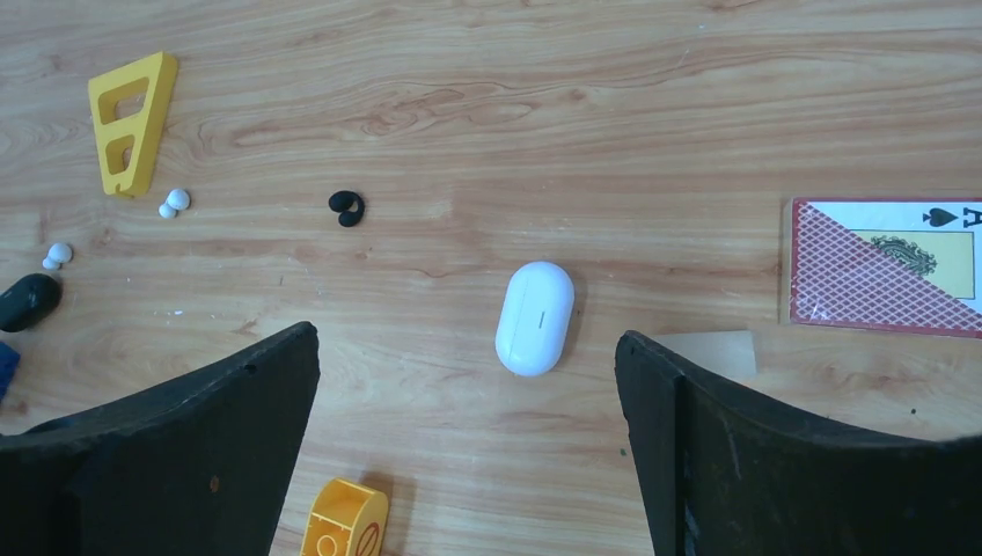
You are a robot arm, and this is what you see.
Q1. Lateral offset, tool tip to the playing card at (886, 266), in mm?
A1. Close to 196 millimeters to the right.

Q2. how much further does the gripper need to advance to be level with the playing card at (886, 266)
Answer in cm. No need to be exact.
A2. Something like 7 centimeters.

